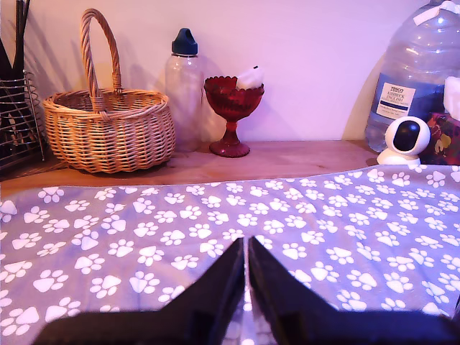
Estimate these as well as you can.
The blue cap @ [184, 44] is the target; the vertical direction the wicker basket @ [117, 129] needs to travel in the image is up.
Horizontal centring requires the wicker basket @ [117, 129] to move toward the right.
